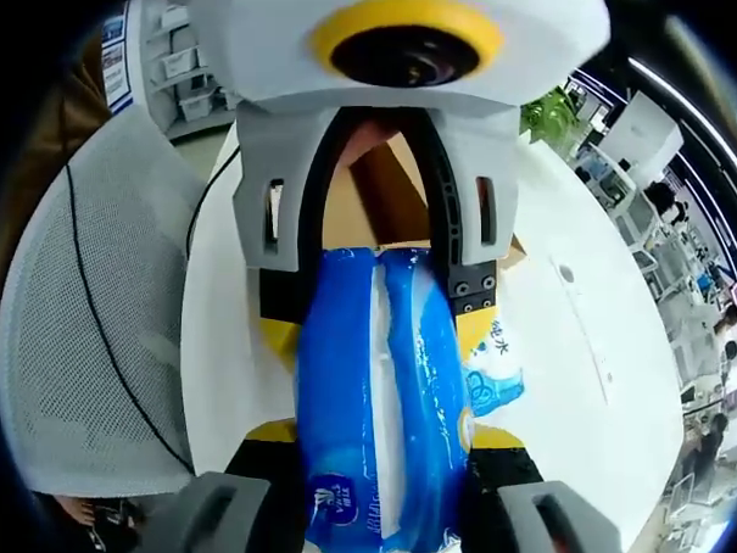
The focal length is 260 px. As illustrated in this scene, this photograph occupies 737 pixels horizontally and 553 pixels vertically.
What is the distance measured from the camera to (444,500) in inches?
2.10

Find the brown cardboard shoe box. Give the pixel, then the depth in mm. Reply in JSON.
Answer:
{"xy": [379, 189], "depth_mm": 333}

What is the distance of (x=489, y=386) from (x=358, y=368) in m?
0.163

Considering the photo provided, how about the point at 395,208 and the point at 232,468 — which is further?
the point at 395,208

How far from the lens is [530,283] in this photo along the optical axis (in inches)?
13.39

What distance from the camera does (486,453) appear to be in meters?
0.065

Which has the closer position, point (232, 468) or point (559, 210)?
point (232, 468)

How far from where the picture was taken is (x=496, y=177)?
0.077 m

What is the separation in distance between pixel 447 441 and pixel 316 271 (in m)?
0.078

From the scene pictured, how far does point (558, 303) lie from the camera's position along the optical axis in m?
0.331

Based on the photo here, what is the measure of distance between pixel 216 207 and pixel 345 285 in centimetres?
33.0

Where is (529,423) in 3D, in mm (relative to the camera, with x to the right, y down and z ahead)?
(190, 171, 224)

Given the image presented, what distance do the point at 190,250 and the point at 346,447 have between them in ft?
1.068

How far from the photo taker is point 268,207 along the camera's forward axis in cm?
8.5

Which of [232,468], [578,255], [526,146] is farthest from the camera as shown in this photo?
[526,146]

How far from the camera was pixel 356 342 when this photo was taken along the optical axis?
84 mm

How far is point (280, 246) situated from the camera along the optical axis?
89mm

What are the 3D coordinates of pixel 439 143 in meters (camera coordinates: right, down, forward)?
(0.022, -0.045, 0.075)
